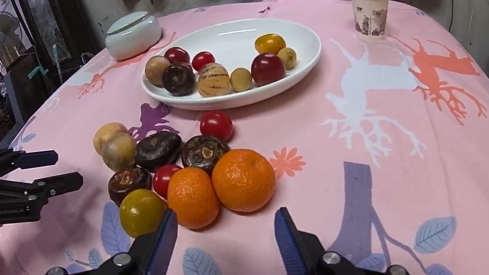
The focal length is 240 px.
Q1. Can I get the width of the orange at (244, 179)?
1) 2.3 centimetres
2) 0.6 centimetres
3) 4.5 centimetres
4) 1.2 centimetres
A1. 3

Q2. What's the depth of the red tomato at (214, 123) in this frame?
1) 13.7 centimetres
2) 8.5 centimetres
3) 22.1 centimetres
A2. 3

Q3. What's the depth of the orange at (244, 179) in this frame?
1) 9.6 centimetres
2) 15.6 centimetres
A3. 2

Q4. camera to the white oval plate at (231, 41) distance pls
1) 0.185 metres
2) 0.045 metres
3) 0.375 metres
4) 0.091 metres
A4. 3

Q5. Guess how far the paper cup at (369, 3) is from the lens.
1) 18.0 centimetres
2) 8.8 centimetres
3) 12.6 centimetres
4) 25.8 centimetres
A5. 4

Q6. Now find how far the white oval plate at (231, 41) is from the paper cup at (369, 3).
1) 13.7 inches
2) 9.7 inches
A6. 2

